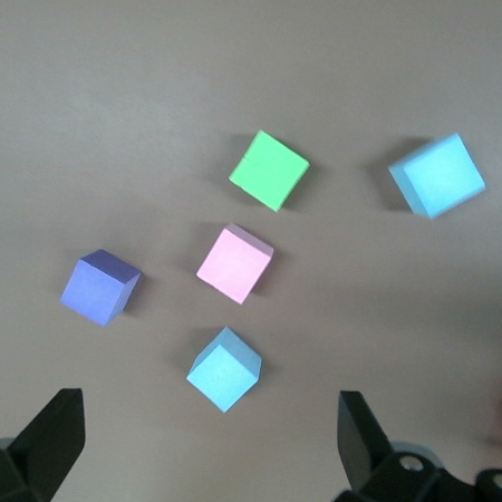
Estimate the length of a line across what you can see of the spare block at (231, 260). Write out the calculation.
Physical size ≈ 6.1 cm
Edges: (211, 247), (259, 278)
Apparent size = √((259 - 211)² + (278 - 247)²) = 57 px
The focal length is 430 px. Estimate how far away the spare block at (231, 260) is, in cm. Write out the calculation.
Distance from the camera = focal length × physical size / apparent size = 430 × 6.1 / 57 = 46.0 cm
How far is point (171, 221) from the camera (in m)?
0.53
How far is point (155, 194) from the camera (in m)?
0.52
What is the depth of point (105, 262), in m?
0.51
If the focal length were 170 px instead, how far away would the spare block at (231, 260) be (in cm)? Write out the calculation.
Distance from the camera = focal length × physical size / apparent size = 170 × 6.1 / 57 = 18.2 cm
